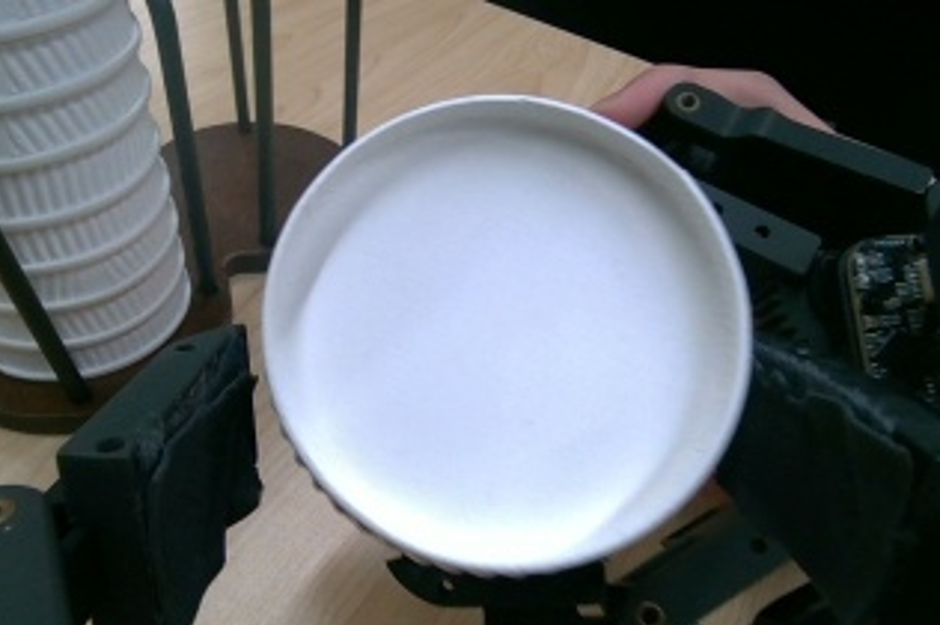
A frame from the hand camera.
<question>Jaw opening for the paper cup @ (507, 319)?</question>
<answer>~59 mm.</answer>
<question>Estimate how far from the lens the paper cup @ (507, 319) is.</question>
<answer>~83 mm.</answer>
